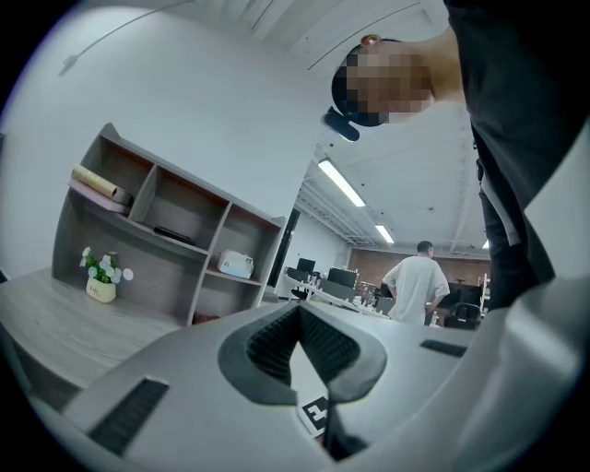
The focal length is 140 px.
far object the surface at (376,280) vs the surface at (194,218) = surface at (376,280)
the surface at (339,207) distance from viewpoint (m) = 3.26
the surface at (363,168) z-depth (m) = 1.90
the surface at (418,196) depth (m) = 1.93
depth at the surface at (394,258) (m) = 3.92
